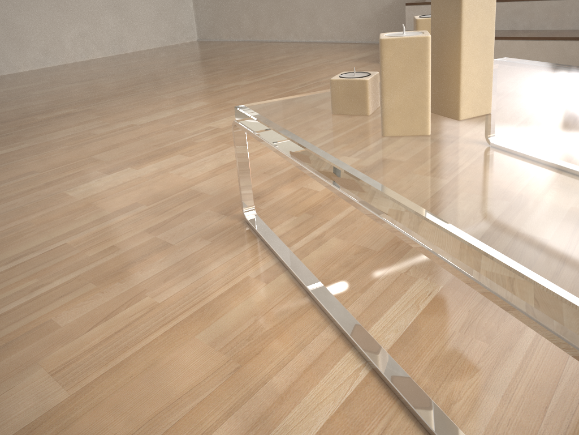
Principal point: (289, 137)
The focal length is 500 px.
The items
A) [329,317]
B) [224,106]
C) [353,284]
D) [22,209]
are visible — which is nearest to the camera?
[329,317]

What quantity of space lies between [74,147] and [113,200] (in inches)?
22.1

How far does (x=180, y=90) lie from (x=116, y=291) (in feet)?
5.67

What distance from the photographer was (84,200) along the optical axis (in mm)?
1214

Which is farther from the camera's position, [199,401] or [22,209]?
[22,209]

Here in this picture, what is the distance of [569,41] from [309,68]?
127 cm

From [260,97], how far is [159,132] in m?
0.55

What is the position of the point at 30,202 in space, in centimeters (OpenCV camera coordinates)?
(-64, 16, 123)

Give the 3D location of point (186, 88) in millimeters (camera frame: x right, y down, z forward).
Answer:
(-516, -249, 2492)

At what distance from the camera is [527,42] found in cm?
220

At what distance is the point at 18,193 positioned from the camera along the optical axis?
1295 mm

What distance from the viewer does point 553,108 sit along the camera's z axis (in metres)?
0.76

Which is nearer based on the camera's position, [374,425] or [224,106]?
[374,425]

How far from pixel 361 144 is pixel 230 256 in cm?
37

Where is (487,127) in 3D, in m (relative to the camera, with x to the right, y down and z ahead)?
(0.28, -0.01, 0.70)

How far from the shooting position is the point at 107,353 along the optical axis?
0.68 metres

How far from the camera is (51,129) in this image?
6.27 ft

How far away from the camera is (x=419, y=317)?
0.70m

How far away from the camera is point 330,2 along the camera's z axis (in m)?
3.71

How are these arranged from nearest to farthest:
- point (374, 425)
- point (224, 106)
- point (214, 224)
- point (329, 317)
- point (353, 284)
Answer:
point (374, 425), point (329, 317), point (353, 284), point (214, 224), point (224, 106)

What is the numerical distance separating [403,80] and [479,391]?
0.39 metres

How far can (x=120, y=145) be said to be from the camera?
1.64 metres

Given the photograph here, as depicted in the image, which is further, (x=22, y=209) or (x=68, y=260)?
(x=22, y=209)
